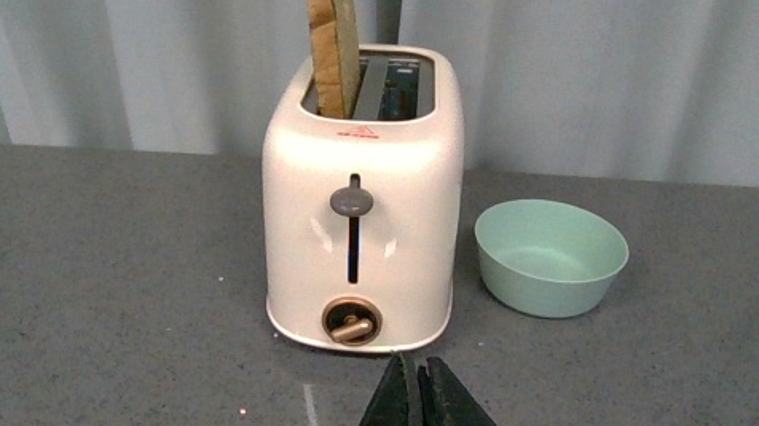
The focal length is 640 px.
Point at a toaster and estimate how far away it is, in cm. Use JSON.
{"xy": [364, 187], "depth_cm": 36.3}
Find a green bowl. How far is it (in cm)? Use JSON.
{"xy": [552, 257], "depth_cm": 56.1}
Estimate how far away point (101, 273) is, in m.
0.534
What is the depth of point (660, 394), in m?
0.425
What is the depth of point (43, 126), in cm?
73.2
